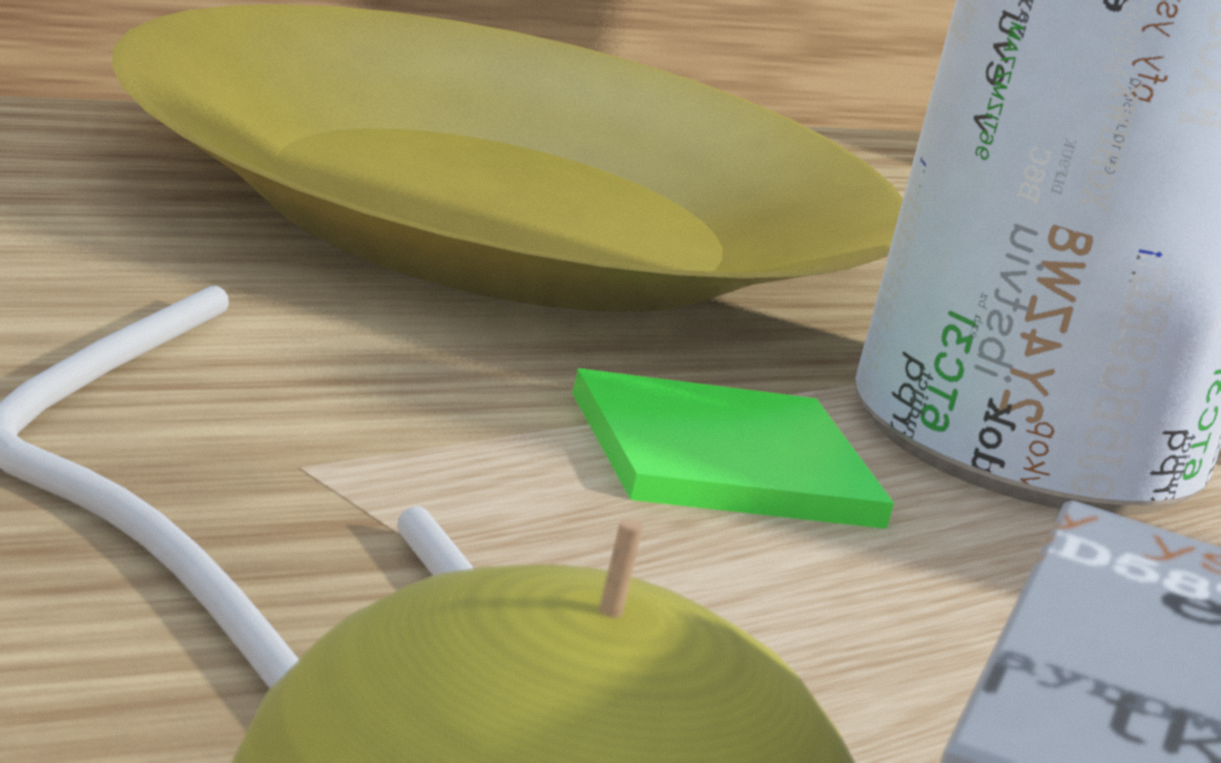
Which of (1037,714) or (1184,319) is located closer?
(1037,714)

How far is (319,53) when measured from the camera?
0.69 m

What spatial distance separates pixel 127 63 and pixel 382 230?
0.09 meters

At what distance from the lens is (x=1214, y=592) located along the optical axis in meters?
0.28

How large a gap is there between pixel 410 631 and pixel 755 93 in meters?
0.65

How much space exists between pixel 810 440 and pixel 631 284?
59 millimetres

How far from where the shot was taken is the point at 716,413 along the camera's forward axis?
1.782ft

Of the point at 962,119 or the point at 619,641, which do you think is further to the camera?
the point at 962,119

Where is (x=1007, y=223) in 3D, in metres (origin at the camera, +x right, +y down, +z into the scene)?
(0.075, -0.030, 0.534)

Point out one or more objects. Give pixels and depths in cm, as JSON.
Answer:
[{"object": "tile", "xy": [729, 449], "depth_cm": 52.6}]

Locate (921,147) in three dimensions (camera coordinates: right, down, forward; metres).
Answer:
(0.061, -0.046, 0.558)

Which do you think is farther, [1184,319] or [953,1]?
[953,1]

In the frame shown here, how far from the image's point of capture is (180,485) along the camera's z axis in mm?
471

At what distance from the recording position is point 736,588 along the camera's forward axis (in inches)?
18.92

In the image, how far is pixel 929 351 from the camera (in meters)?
0.55

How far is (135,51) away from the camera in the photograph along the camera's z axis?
632 mm

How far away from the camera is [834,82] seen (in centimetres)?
94.8

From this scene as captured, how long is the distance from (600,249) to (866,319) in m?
0.06
